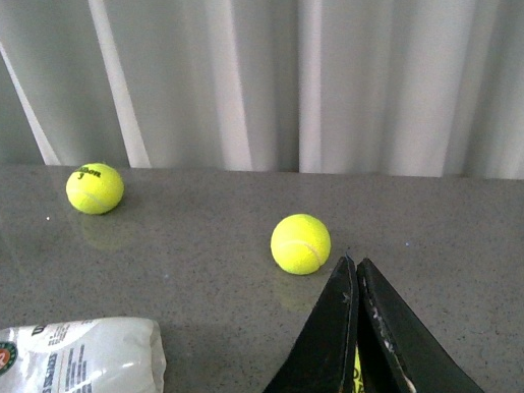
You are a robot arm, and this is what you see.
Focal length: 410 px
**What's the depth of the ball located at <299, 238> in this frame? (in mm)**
approx. 433 millimeters

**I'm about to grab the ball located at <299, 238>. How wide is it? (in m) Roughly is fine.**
approx. 0.07 meters

